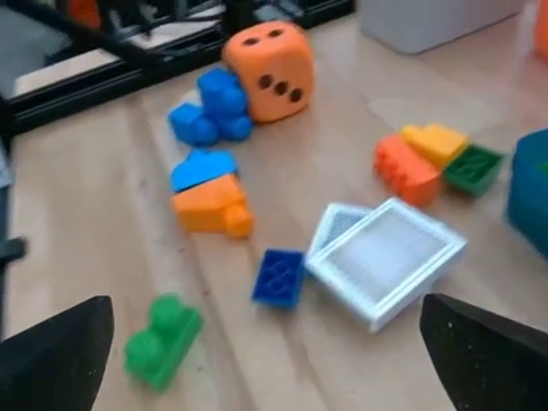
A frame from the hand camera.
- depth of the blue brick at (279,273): 333 millimeters
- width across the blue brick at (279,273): 34 millimeters
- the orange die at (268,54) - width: 83 millimeters
